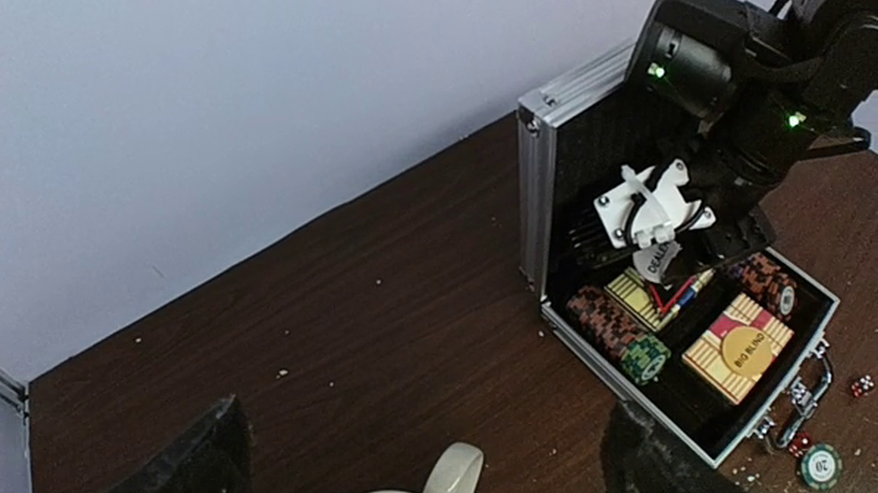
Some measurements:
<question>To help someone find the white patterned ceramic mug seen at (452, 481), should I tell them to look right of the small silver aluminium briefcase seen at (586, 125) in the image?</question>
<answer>no</answer>
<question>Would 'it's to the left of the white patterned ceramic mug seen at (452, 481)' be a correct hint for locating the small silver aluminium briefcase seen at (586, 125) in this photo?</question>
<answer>no</answer>
